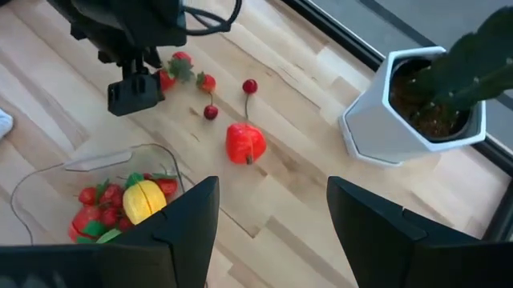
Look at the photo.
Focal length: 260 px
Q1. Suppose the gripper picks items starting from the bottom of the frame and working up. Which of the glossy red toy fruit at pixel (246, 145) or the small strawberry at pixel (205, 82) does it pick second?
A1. the small strawberry

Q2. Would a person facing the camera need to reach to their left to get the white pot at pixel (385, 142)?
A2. yes

